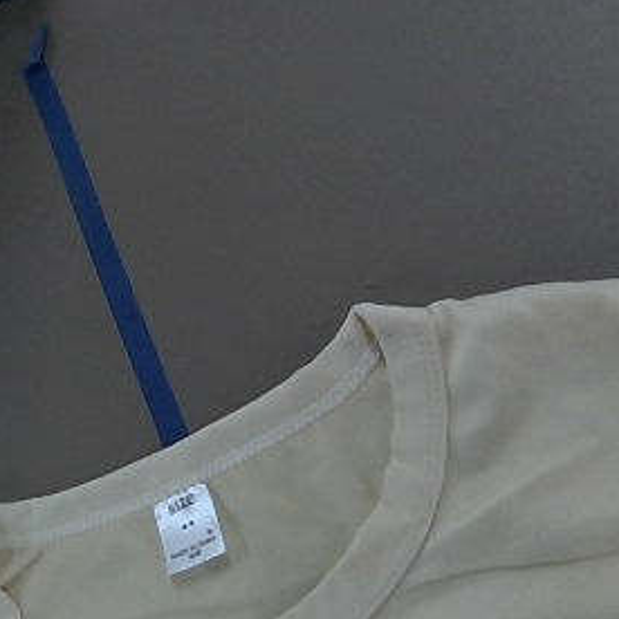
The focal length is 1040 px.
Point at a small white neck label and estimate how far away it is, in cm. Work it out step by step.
Location: (191, 532)
Edges: (177, 492), (198, 563)
Apparent span = √((198 − 177)² + (563 − 492)²) = 74 px
Physical span ≈ 2.4 cm
Depth = focal length × physical span / apparent span = 1040 × 2.4 / 74 = 33.7 cm
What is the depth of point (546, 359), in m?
0.294
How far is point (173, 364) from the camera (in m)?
0.348
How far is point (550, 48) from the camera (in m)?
0.313
